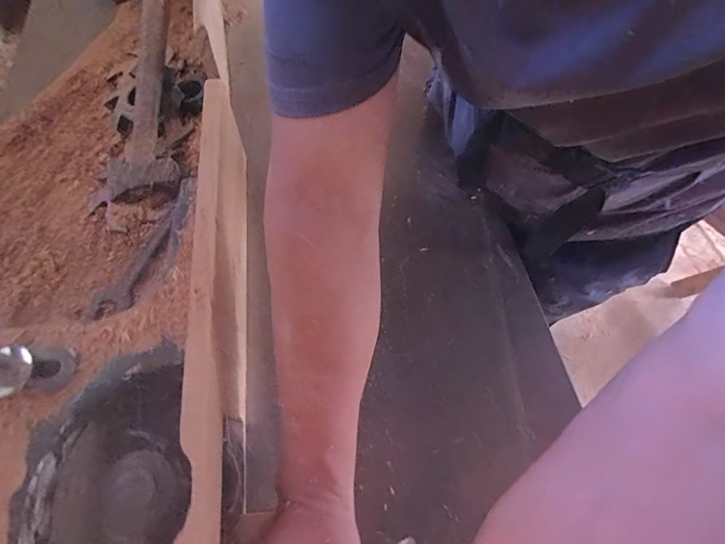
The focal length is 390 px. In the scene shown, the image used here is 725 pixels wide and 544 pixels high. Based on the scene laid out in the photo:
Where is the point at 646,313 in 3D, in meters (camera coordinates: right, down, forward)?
(0.866, 0.131, 1.288)

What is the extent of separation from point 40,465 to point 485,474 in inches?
14.39

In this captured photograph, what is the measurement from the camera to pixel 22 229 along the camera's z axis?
45.5 cm

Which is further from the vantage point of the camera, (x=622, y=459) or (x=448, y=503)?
(x=448, y=503)

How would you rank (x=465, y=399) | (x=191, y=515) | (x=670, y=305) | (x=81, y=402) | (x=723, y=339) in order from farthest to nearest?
1. (x=670, y=305)
2. (x=465, y=399)
3. (x=81, y=402)
4. (x=191, y=515)
5. (x=723, y=339)

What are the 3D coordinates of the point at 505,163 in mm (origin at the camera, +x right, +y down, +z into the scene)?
(144, -110, 424)

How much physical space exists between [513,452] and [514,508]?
7.91 inches

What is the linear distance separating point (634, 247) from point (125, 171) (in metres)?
0.630

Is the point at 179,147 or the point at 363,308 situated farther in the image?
the point at 179,147

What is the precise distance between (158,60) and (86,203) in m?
0.211

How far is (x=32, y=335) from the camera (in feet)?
0.957

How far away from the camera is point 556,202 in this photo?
1.412 feet

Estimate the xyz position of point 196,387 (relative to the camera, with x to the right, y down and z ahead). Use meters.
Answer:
(-0.124, 0.087, 0.281)

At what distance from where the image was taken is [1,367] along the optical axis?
264 mm

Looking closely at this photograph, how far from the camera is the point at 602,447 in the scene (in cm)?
18.6

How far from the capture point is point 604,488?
17.7 centimetres

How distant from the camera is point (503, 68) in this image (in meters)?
0.233

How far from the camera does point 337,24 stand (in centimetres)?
22.8

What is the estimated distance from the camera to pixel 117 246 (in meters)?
0.459

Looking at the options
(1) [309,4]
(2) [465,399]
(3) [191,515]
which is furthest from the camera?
(2) [465,399]

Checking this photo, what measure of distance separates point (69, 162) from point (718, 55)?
2.105ft

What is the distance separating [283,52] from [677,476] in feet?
0.933

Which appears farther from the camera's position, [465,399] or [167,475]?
[465,399]
